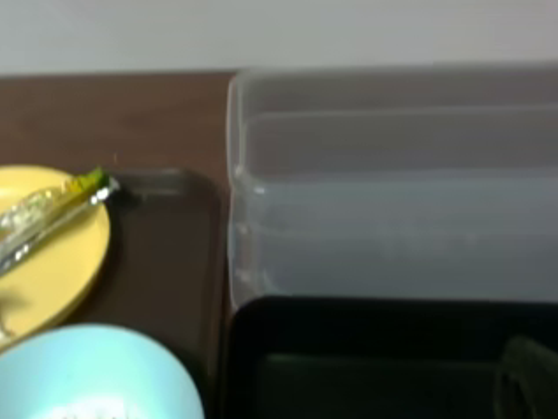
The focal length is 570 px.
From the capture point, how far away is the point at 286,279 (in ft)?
1.187

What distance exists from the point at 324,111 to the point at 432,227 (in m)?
0.106

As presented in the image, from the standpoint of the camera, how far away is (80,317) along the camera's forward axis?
0.347 m

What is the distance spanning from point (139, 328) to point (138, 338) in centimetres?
6.8

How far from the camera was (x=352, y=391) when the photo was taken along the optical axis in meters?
0.317

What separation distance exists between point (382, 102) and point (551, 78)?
4.24 inches

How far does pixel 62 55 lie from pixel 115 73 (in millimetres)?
61

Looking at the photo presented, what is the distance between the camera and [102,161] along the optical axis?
483mm

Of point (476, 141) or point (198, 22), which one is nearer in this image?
point (476, 141)

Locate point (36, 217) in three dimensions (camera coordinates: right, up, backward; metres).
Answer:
(-0.167, -0.006, -0.375)

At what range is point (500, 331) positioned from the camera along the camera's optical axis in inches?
12.74

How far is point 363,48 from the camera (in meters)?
0.605

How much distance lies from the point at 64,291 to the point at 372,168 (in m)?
0.227

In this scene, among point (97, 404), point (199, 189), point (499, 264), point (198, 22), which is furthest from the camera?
point (198, 22)

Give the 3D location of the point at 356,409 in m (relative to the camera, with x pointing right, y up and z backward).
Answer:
(0.039, -0.103, -0.309)

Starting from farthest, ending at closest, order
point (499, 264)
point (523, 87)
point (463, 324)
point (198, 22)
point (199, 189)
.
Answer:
point (198, 22)
point (199, 189)
point (523, 87)
point (499, 264)
point (463, 324)

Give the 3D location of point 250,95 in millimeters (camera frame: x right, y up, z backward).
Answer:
(-19, 75, -375)

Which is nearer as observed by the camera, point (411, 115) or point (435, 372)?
point (435, 372)

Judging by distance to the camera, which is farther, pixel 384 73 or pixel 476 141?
pixel 476 141

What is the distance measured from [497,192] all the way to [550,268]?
56mm

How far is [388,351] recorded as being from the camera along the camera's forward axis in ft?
1.084

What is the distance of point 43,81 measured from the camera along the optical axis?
1.957 feet

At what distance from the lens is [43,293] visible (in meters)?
0.356
